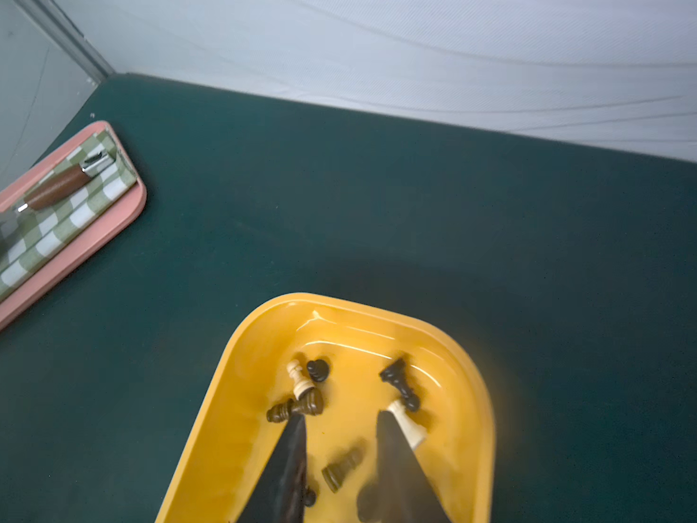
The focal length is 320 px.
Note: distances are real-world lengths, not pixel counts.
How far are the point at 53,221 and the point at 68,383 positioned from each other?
0.656 feet

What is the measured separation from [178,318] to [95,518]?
0.16 meters

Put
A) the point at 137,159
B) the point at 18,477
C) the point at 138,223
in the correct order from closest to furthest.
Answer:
the point at 18,477, the point at 138,223, the point at 137,159

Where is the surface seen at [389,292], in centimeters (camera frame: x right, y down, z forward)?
(3.5, 2.5, 28.0)

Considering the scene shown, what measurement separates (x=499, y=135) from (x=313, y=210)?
0.20 meters

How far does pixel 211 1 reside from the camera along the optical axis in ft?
1.09

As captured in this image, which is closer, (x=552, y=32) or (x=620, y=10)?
(x=620, y=10)

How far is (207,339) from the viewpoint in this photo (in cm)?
29.4

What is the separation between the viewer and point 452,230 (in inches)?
11.53

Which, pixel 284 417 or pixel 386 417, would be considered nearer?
pixel 386 417

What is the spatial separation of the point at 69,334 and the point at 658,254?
0.54 m

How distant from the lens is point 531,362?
0.24 metres

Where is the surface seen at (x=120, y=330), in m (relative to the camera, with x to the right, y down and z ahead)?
(-0.237, 0.067, 0.316)

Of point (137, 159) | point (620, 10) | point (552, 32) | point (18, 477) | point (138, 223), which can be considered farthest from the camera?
point (137, 159)

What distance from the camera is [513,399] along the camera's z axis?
0.753 ft

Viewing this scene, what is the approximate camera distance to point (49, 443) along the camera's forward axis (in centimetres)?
27.9

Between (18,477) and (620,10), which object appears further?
(18,477)

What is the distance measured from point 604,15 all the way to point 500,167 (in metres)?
0.12

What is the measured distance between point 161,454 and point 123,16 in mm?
506

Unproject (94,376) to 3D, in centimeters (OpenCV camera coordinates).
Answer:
(-25.0, 10.6, 29.9)

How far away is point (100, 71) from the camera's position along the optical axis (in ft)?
1.70

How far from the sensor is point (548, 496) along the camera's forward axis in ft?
0.67

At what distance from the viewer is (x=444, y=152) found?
33.1 cm
